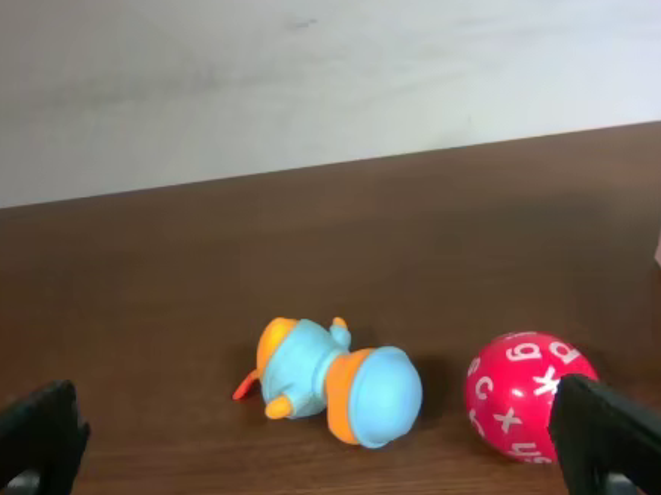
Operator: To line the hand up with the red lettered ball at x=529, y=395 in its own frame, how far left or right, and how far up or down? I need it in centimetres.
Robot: Right: 9.6 cm; down: 9.7 cm.
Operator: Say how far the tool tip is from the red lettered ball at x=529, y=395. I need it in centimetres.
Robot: 16.9 cm.
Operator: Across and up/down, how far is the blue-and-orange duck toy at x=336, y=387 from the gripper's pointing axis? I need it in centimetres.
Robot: Right: 0.8 cm; down: 12.1 cm.
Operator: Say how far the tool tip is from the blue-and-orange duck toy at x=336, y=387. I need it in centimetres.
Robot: 17.8 cm.
